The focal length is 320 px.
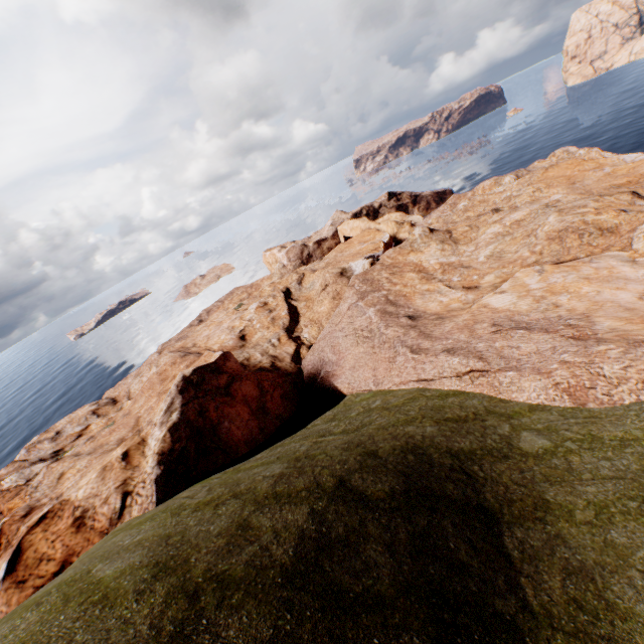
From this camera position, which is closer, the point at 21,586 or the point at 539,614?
the point at 539,614

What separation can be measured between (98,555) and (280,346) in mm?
29408

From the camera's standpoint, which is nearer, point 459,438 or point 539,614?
point 539,614

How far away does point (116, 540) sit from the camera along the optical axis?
10414mm

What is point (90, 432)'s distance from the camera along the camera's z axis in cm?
3419

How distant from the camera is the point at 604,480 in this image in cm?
1100

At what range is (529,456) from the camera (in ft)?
42.3

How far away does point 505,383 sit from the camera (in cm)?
1784

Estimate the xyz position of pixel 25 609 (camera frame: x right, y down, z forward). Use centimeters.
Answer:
(-728, 706, 791)

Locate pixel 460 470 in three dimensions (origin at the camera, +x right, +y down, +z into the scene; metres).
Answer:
(5.18, 5.55, 12.05)

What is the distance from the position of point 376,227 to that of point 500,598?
66.2 metres

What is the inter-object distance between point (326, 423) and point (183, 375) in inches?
405

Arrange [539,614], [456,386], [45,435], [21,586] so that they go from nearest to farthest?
[539,614] → [21,586] → [456,386] → [45,435]

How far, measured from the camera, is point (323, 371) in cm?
3155

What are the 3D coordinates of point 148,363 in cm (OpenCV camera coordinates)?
(-2502, 602, 4641)

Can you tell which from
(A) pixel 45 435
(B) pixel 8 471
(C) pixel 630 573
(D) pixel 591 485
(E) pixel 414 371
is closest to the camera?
(C) pixel 630 573

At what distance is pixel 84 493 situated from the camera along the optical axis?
615 inches

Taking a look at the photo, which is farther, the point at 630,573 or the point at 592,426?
the point at 592,426

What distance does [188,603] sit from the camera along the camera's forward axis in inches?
267

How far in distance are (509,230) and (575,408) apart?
81.7ft

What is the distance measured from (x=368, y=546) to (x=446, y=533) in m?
2.41

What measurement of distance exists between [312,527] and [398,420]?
9.48 m

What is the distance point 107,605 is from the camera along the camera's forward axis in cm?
697
